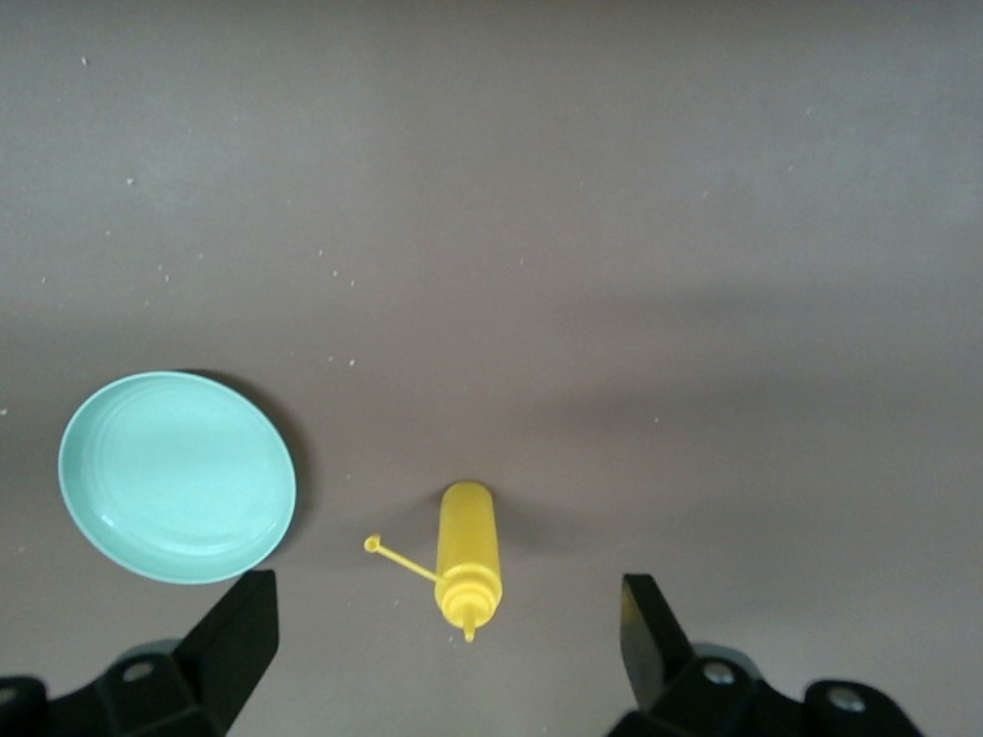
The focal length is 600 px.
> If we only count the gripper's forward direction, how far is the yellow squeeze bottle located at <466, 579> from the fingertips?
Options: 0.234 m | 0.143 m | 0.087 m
0.234 m
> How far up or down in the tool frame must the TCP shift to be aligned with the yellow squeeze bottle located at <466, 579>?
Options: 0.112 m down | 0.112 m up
0.112 m down
